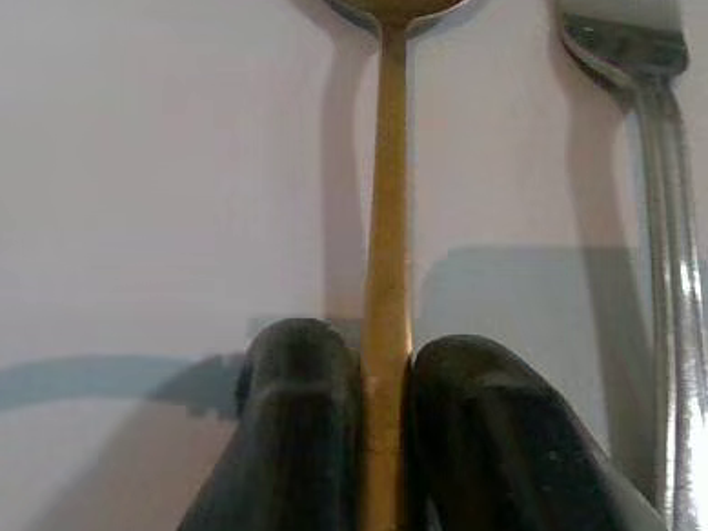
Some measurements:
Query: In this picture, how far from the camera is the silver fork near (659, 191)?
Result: 117 millimetres
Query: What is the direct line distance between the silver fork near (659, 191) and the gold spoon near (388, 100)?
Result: 45 millimetres
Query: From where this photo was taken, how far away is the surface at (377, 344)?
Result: 106 millimetres
